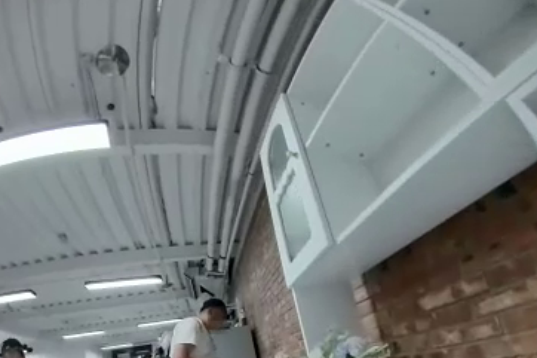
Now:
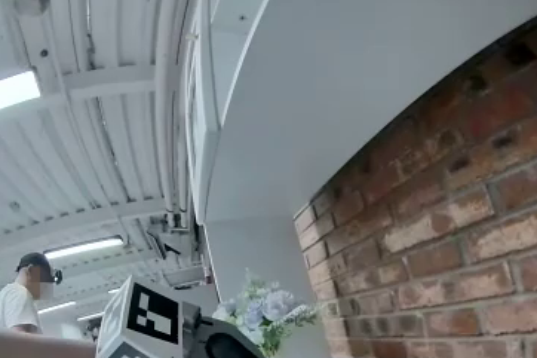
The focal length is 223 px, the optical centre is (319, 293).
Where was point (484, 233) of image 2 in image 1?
[483, 300]
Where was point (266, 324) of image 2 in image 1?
out of view
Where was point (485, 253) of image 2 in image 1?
[484, 311]
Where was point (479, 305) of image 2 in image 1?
[482, 342]
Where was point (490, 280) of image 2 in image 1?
[487, 327]
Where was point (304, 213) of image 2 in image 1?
[357, 278]
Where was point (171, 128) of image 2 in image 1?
[222, 188]
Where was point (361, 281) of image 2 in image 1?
[402, 329]
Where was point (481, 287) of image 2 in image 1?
[482, 332]
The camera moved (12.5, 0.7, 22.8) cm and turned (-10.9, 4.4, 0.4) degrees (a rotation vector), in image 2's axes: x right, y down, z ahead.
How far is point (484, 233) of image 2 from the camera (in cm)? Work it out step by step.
Match in image 1: (483, 300)
Lens distortion: too large to triangulate
Depth ≈ 28.2 cm
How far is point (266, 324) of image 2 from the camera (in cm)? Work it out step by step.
Match in image 1: out of view, so can't triangulate
Depth ≈ 37.3 cm
